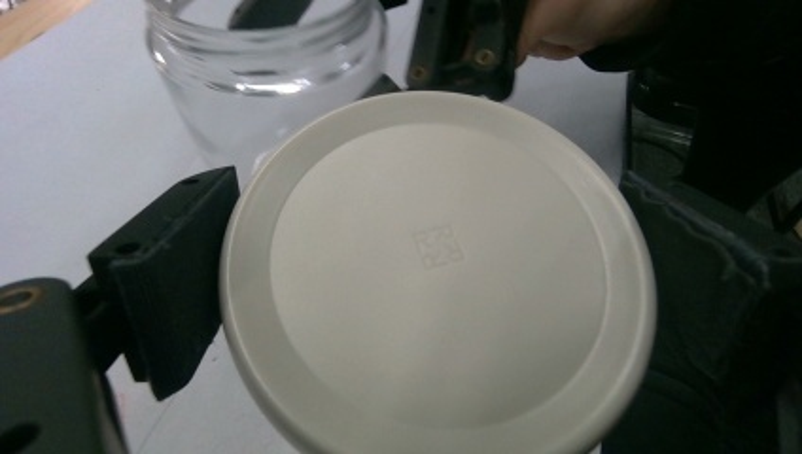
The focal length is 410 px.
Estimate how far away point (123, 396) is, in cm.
20.1
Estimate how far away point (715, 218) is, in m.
0.073
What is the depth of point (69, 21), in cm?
39.1
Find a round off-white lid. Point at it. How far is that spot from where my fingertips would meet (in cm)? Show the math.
Where the fingertips would meet: pixel (419, 209), depth ≈ 10.8 cm
Round off-white lid: pixel (439, 284), depth ≈ 7.8 cm
Forward = object depth - fingertip depth = 7.8 - 10.8 = -3.0 cm
Right of the fingertips ≈ 0.3 cm
Down from the fingertips ≈ 1.5 cm
Total distance = sqrt(forward^2 + right^2 + down^2) = sqrt((-3.0)^2 + 0.3^2 + 1.5^2) = 3.4 cm
